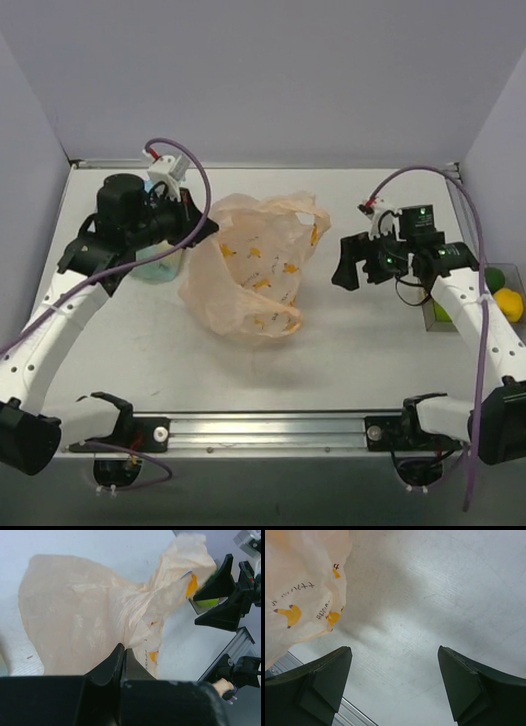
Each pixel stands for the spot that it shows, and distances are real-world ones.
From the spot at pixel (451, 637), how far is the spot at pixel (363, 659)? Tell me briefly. My estimate is 18.7 centimeters.
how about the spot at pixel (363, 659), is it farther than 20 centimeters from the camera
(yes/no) Yes.
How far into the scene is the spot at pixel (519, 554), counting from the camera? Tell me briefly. 24.6 centimeters from the camera.
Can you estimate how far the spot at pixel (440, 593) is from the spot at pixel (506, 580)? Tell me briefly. Best guess: 10.4 centimeters.
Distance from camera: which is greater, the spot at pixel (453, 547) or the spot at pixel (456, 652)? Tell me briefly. The spot at pixel (453, 547) is farther.
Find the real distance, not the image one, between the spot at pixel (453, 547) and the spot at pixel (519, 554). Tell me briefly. About 9.9 centimeters, straight-line.
